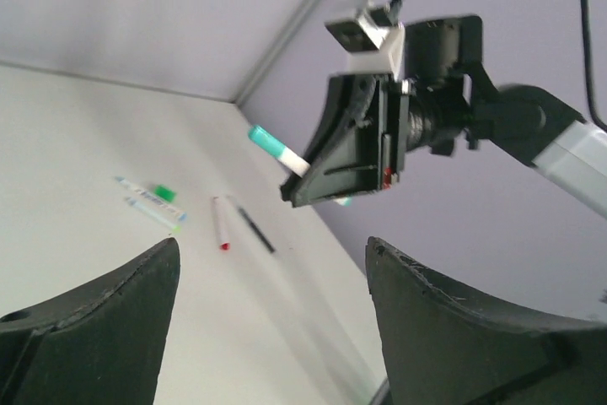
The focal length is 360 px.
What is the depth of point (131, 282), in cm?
10.0
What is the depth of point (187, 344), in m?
0.428
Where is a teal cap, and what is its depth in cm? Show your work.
Position in the image: (273, 147)
Edge pixels: (250, 129), (282, 153)
Size in pixels = √((282 − 250)² + (153 − 129)²) = 40 px
Real size ≈ 3.0 cm
Distance = focal length × real size / size in pixels = 360 × 3.0 / 40 = 27.0 cm
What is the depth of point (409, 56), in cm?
34.5
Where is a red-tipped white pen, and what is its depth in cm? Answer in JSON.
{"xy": [221, 228], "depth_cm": 59.6}
